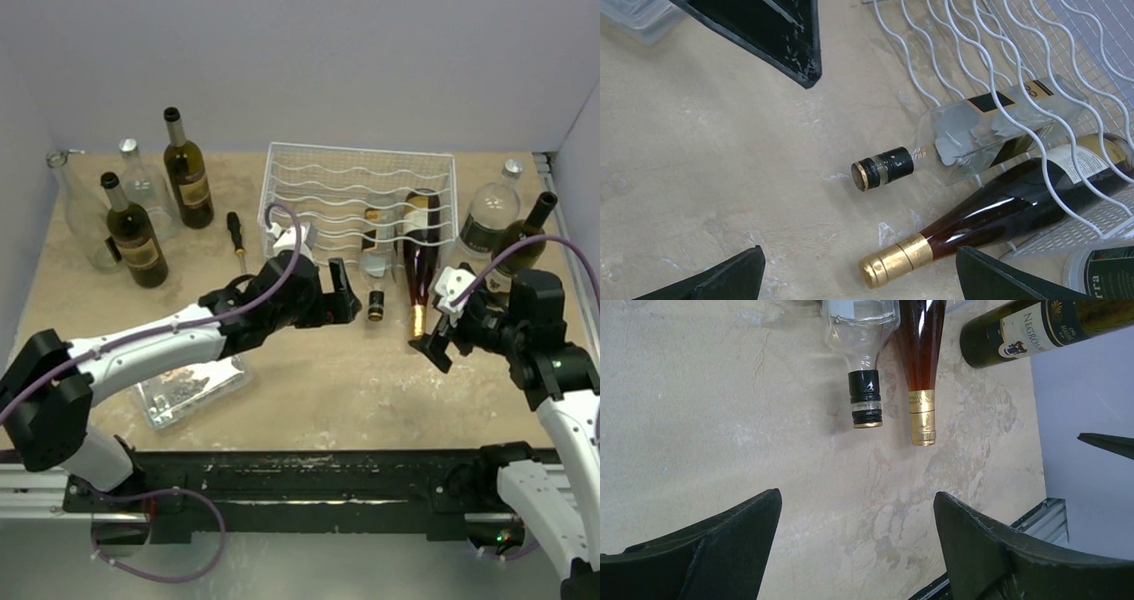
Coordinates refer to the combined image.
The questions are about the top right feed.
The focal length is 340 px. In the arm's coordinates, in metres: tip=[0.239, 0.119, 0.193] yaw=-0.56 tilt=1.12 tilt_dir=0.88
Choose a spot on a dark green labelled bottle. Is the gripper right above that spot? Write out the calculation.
Dark green labelled bottle: pixel (1125, 278)
Going straight down, the gripper lands at: (810, 278)
Error right in the picture ~ 0.284 m
Error up in the picture ~ -0.004 m
Picture right, in the arm's axes = (cos(yaw), sin(yaw)) = (cos(-0.56), sin(-0.56)) = (0.847, -0.531)
Picture up, in the arm's axes = (-sin(yaw), cos(yaw)) = (0.531, 0.847)
Move = error right * picture right + error up * picture up = 0.284 * (0.847, -0.531) + (-0.004) * (0.531, 0.847) = (0.238, -0.154) m
New position = tip + move = (0.239, 0.119) + (0.238, -0.154) = (0.477, -0.035) m
Distance to move = sqrt(0.238**2 + (-0.154)**2) = 0.283 m
Lined up (within 0.02 m)? 0.283 >= 0.02, so no
